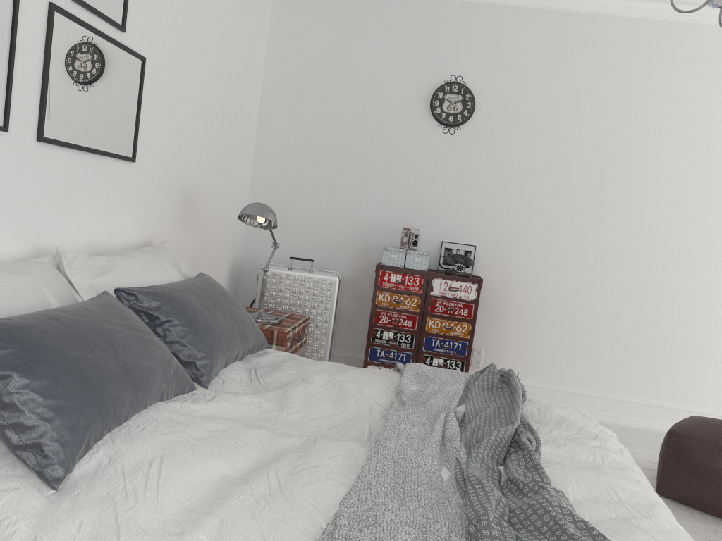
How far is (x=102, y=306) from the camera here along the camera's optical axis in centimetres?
197

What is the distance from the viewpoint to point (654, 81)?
4409mm

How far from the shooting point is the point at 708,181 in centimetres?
441

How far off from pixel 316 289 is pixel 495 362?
144 cm

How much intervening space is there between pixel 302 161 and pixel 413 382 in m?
2.48

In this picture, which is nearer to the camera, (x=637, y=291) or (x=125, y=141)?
(x=125, y=141)

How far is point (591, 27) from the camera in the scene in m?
4.43

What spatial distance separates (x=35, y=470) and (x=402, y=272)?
127 inches

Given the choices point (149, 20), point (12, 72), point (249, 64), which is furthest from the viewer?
point (249, 64)

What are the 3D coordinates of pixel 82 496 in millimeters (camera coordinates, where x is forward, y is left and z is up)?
(1397, 622, -507)

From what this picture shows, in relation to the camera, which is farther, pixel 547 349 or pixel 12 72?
pixel 547 349

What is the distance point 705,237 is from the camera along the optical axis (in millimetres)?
4436

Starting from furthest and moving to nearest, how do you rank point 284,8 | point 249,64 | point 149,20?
point 284,8 > point 249,64 > point 149,20

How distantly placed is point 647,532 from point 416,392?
3.58 ft

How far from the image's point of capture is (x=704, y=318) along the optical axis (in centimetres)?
448

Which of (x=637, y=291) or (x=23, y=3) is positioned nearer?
(x=23, y=3)

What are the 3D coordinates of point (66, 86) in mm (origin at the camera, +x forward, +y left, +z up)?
(2351, 1107, 693)

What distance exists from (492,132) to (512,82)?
38 cm

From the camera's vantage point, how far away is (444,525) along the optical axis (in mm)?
1390

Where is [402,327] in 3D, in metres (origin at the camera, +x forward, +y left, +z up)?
(4.45, -0.29, -0.40)

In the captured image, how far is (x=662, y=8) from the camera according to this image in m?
4.35

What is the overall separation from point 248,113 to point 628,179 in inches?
109

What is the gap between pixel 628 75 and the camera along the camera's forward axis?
4426 millimetres
